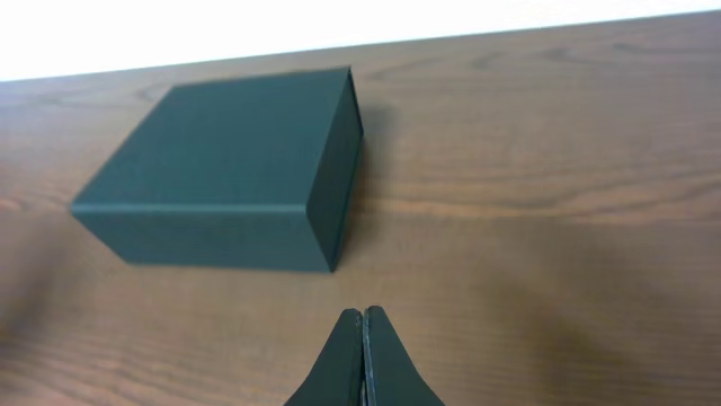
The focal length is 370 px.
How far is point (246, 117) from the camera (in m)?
0.318
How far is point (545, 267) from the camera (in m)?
0.265
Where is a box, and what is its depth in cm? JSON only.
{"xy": [219, 192], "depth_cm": 26.0}
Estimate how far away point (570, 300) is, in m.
0.246
